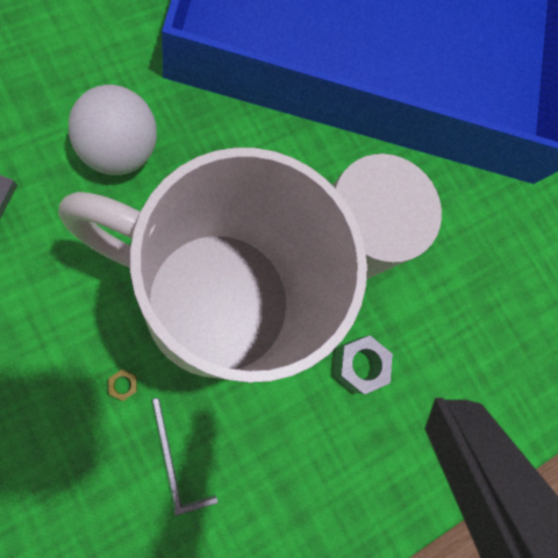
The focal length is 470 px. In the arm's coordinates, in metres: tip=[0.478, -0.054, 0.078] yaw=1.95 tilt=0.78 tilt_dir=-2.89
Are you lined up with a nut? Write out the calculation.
Nut: at (115, 392)
Spot straight below the gripper: (167, 386)
Gap right in the image ≈ -0.025 m
Gap up in the image ≈ -0.002 m
Image right, in the arm's axes = (cos(yaw), sin(yaw)) = (cos(1.95), sin(1.95)) = (-0.370, 0.929)
Image up, in the arm's axes = (-sin(yaw), cos(yaw)) = (-0.929, -0.370)
Move = gap right × image right + gap up × image up = -0.025 × (-0.370, 0.929) + (-0.002) × (-0.929, -0.370) = (0.011, -0.022) m
New position = tip + move = (0.478, -0.054) + (0.011, -0.022) = (0.489, -0.076) m
Distance to move = √(0.011² + (-0.022)²) = 0.025 m
Lined up (within 0.02 m)? 0.025 ≥ 0.02, so no
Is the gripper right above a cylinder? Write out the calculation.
Cylinder: at (391, 209)
Spot straight below the gripper: (167, 386)
Gap right in the image ≈ 0.095 m
Gap up in the image ≈ 0.077 m
Image right, in the arm's axes = (cos(yaw), sin(yaw)) = (cos(1.95), sin(1.95)) = (-0.370, 0.929)
Image up, in the arm's axes = (-sin(yaw), cos(yaw)) = (-0.929, -0.370)
Move = gap right × image right + gap up × image up = 0.095 × (-0.370, 0.929) + 0.077 × (-0.929, -0.370) = (-0.107, 0.060) m
New position = tip + move = (0.478, -0.054) + (-0.107, 0.060) = (0.371, 0.006) m
Distance to move = √((-0.107)² + 0.060²) = 0.123 m
Lined up (within 0.02 m)? 0.123 ≥ 0.02, so no
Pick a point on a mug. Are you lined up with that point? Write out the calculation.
Mug: at (236, 263)
Spot straight below the gripper: (167, 386)
Gap right in the image ≈ 0.035 m
Gap up in the image ≈ 0.064 m
Image right, in the arm's axes = (cos(yaw), sin(yaw)) = (cos(1.95), sin(1.95)) = (-0.370, 0.929)
Image up, in the arm's axes = (-sin(yaw), cos(yaw)) = (-0.929, -0.370)
Move = gap right × image right + gap up × image up = 0.035 × (-0.370, 0.929) + 0.064 × (-0.929, -0.370) = (-0.072, 0.009) m
New position = tip + move = (0.478, -0.054) + (-0.072, 0.009) = (0.406, -0.045) m
Distance to move = √((-0.072)² + 0.009²) = 0.073 m
Lined up (within 0.02 m)? 0.073 ≥ 0.02, so no
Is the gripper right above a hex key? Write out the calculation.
Hex key: at (171, 467)
Spot straight below the gripper: (167, 386)
Gap right in the image ≈ 0.003 m
Gap up in the image ≈ -0.038 m
Image right, in the arm's axes = (cos(yaw), sin(yaw)) = (cos(1.95), sin(1.95)) = (-0.370, 0.929)
Image up, in the arm's axes = (-sin(yaw), cos(yaw)) = (-0.929, -0.370)
Move = gap right × image right + gap up × image up = 0.003 × (-0.370, 0.929) + (-0.038) × (-0.929, -0.370) = (0.034, 0.017) m
New position = tip + move = (0.478, -0.054) + (0.034, 0.017) = (0.512, -0.037) m
Distance to move = √(0.034² + 0.017²) = 0.038 m
Lined up (within 0.02 m)? 0.038 ≥ 0.02, so no
